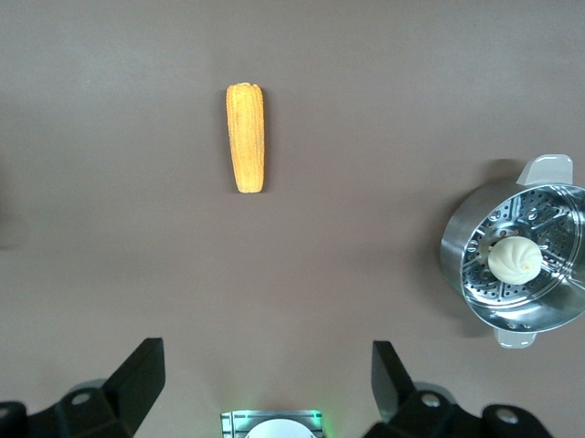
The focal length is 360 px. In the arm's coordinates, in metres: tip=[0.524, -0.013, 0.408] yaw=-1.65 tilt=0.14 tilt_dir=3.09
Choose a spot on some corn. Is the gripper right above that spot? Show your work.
Corn: at (244, 104)
Where the gripper would land: (284, 192)
Offset right in the image ~ -0.051 m
Offset up in the image ~ 0.131 m
Image right, in the arm's axes = (cos(yaw), sin(yaw)) = (cos(-1.65), sin(-1.65)) = (-0.079, -0.997)
Image up, in the arm's axes = (-sin(yaw), cos(yaw)) = (0.997, -0.079)
Move = offset right * image right + offset up * image up = -0.051 * (-0.079, -0.997) + 0.131 * (0.997, -0.079) = (0.135, 0.040) m
Goal = tip + move = (0.524, -0.013) + (0.135, 0.040) = (0.659, 0.027) m
Distance to move = sqrt(0.135**2 + 0.040**2) = 0.141 m
Lined up (within 0.02 m)? 0.141 >= 0.02, so no
